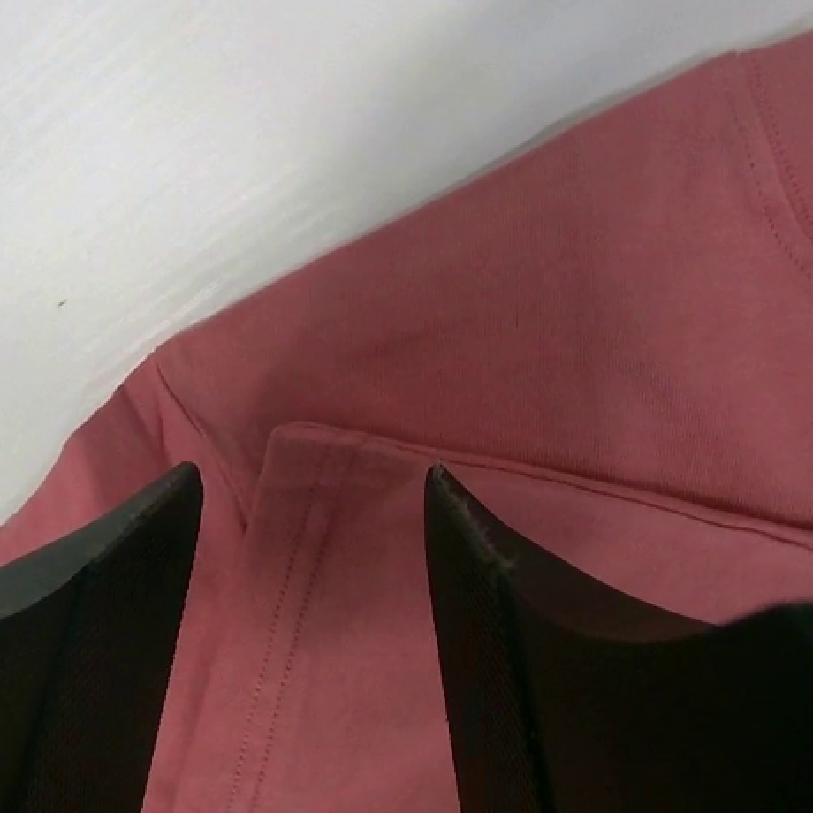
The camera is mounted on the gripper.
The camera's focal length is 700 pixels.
Distance from the fingertips to the salmon-red cloth t-shirt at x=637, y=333: 8.7 cm.
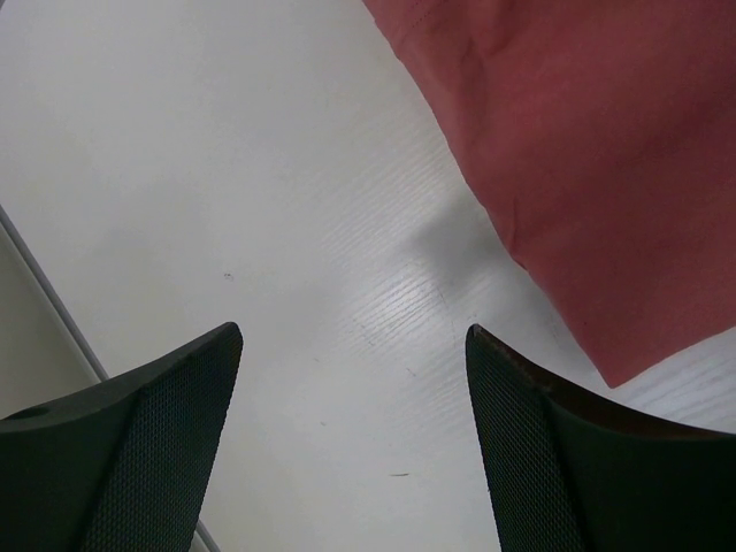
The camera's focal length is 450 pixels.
Distance from the fingertips to the red cloth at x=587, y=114: 14.0 cm.
